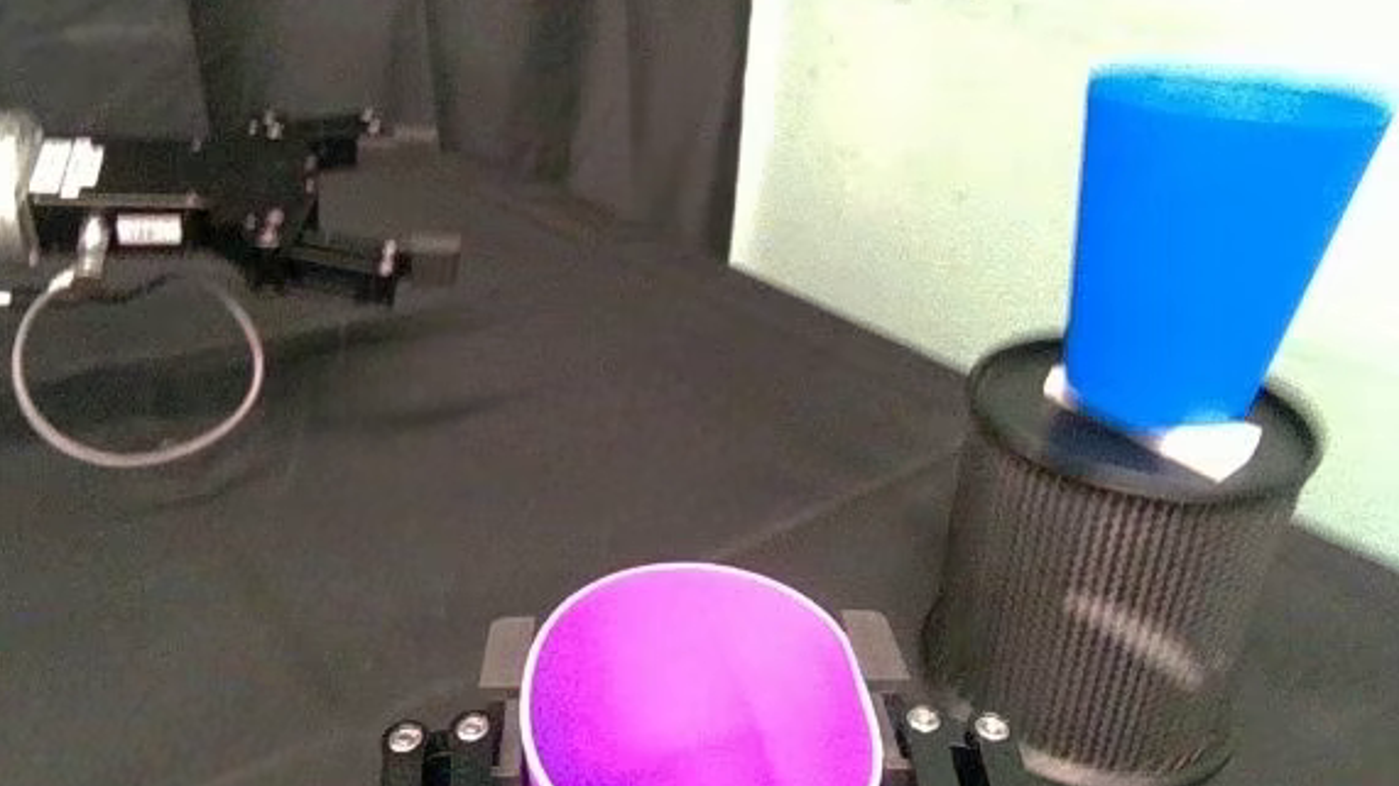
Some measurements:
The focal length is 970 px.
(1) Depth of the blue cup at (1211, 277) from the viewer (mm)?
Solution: The camera is 217 mm from the blue cup at (1211, 277).
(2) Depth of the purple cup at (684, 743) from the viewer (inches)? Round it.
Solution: Its depth is about 7 in.
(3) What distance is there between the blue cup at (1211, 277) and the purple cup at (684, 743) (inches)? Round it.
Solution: I get 6 in.
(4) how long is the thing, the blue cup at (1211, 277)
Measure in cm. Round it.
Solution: I'd say 9 cm.
